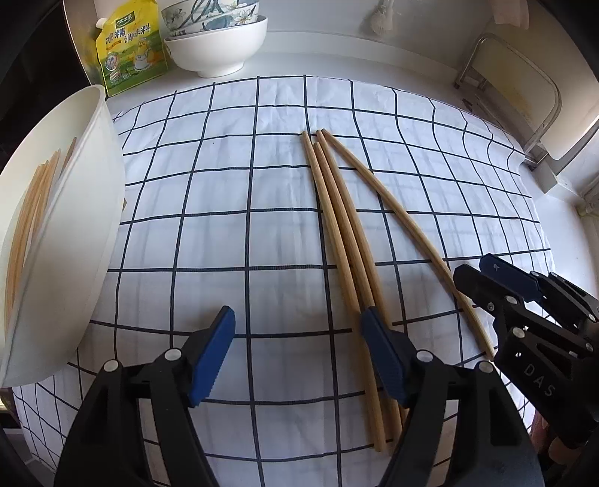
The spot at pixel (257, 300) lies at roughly 0.125 m from the camera.
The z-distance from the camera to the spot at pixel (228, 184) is 0.153 m.
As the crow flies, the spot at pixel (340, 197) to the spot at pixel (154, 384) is 0.145 m.
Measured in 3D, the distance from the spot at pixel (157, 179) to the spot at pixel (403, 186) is 0.199 m.
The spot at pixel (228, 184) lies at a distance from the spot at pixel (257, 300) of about 0.084 m.
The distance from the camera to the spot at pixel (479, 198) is 0.171 m.
